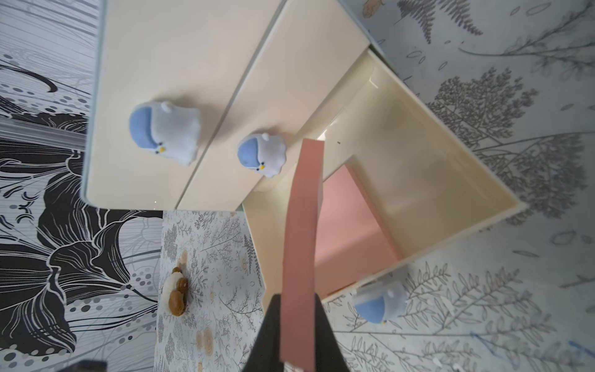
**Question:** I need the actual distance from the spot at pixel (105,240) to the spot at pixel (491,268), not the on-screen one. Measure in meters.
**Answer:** It's about 0.815 meters.

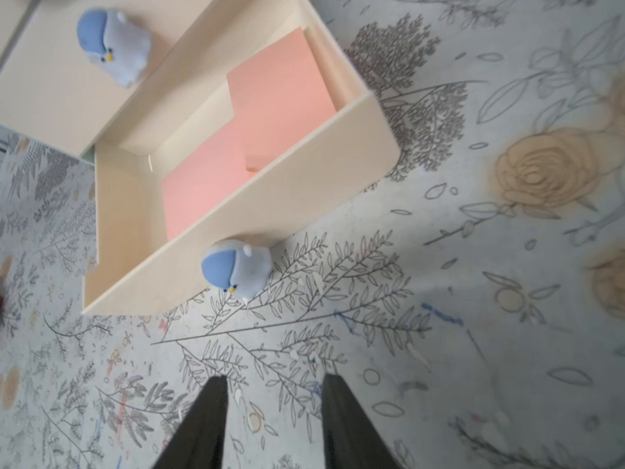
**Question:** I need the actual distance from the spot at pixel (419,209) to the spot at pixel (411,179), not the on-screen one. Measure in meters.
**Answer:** It's about 0.013 meters.

